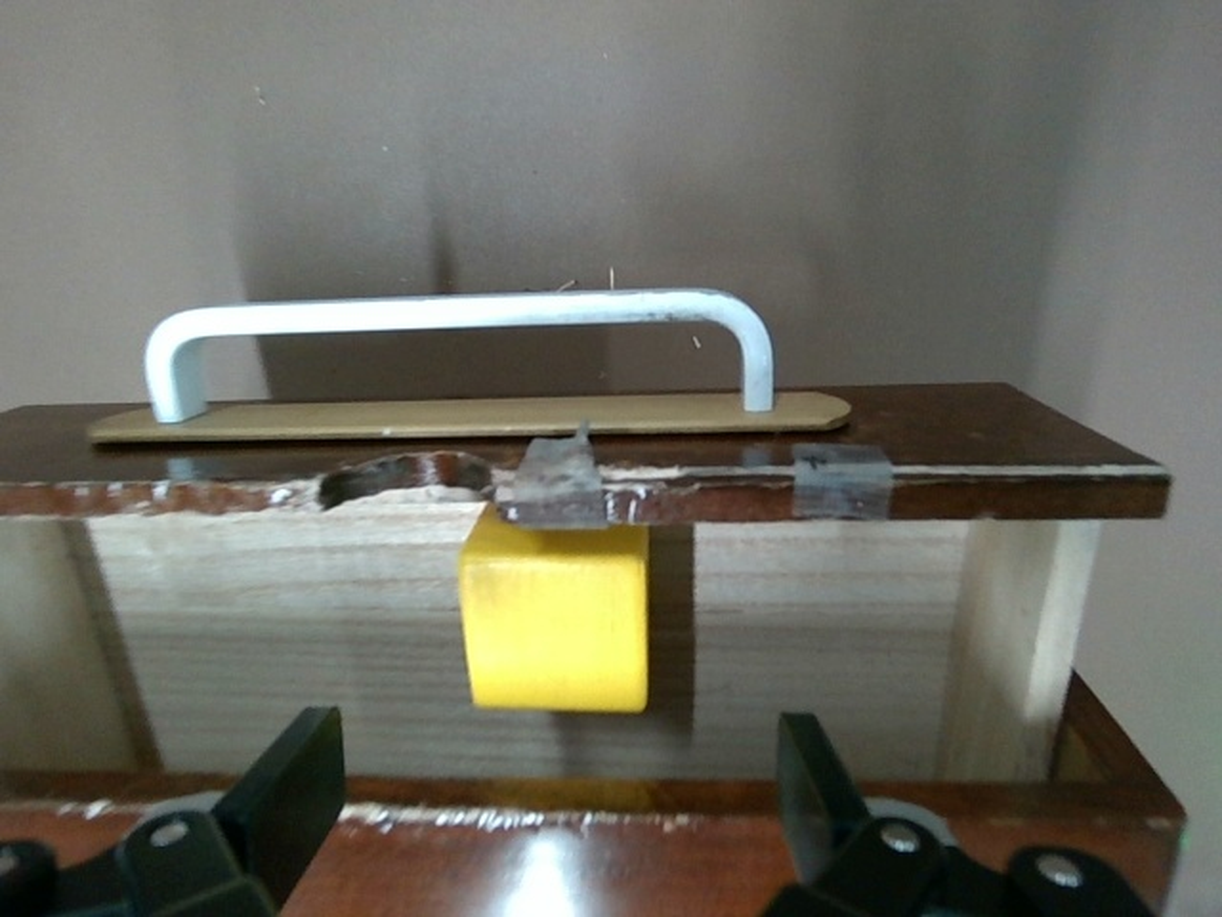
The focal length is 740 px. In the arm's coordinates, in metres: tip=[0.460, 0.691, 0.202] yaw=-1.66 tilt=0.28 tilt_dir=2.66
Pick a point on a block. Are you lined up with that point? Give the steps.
Block: at (556, 618)
Going straight down, the gripper lands at: (587, 642)
Error right in the picture ≈ -0.009 m
Error up in the picture ≈ 0.007 m
Picture right, in the arm's axes = (cos(yaw), sin(yaw)) = (cos(-1.66), sin(-1.66)) = (-0.089, -0.996)
Picture up, in the arm's axes = (-sin(yaw), cos(yaw)) = (0.996, -0.089)
Move = error right * picture right + error up * picture up = -0.009 * (-0.089, -0.996) + 0.007 * (0.996, -0.089) = (0.008, 0.008) m
New position = tip + move = (0.460, 0.691) + (0.008, 0.008) = (0.468, 0.699) m
Distance to move = sqrt(0.008^2 + 0.008^2) = 0.011 m
Lined up (within 0.02 m)? 0.011 < 0.02, so yes
